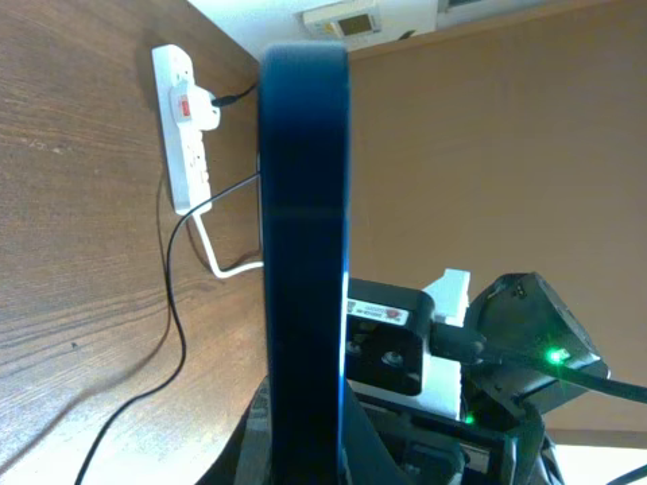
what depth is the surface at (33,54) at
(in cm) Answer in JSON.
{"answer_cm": 35.3}
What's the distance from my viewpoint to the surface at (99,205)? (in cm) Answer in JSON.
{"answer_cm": 40.7}
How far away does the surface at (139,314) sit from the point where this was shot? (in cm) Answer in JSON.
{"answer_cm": 44.6}
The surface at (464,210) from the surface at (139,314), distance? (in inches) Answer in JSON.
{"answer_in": 26.5}
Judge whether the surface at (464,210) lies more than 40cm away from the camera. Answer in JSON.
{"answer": true}
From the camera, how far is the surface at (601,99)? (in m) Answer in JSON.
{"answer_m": 0.831}
